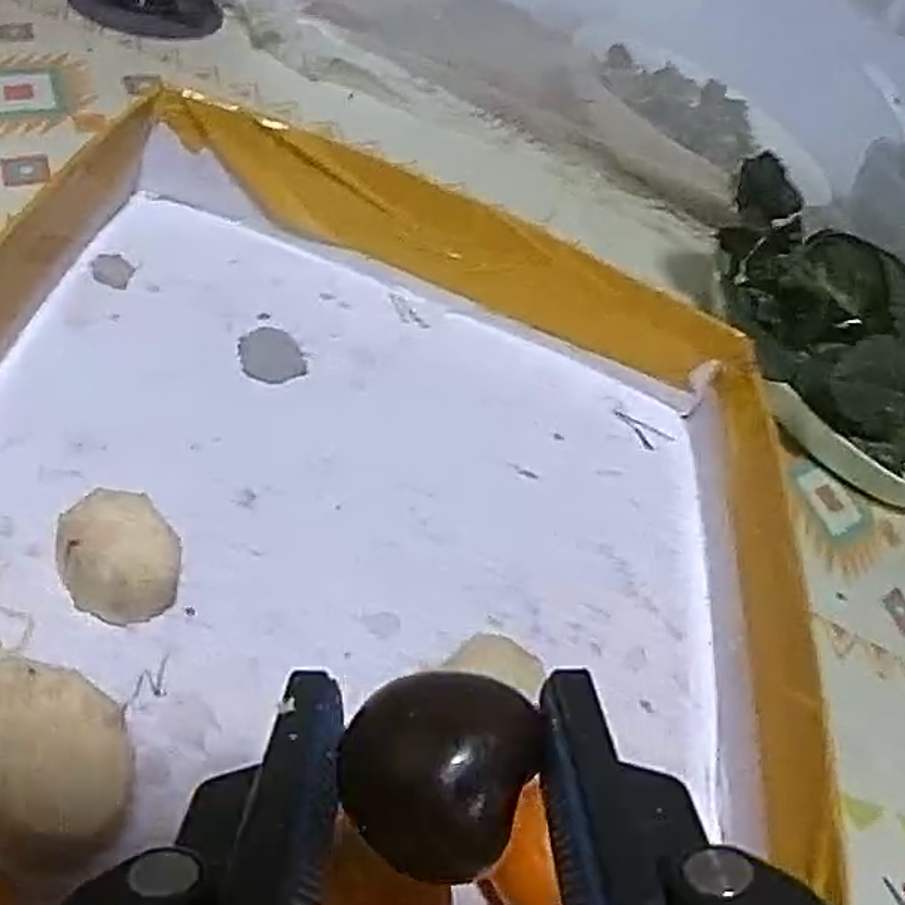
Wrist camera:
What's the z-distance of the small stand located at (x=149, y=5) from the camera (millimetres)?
~403 mm

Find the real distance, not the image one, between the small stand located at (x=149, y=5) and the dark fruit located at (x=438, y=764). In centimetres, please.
~42.1 cm

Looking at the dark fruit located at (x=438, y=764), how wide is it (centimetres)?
~2.5 cm

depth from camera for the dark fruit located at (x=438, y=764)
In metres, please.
~0.113 m

